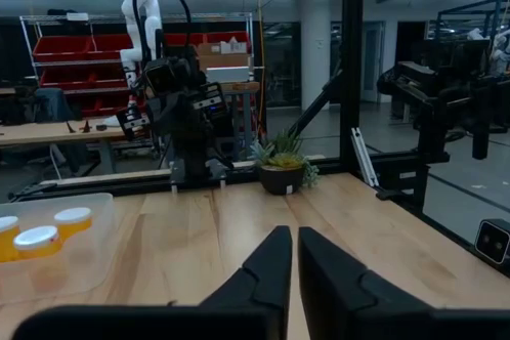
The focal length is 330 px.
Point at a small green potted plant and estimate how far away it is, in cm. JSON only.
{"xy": [288, 172], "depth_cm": 65.5}
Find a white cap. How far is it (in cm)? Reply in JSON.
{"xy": [1, 224], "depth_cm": 42.6}
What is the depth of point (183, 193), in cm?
71.3
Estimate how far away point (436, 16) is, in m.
4.704
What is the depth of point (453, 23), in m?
4.693
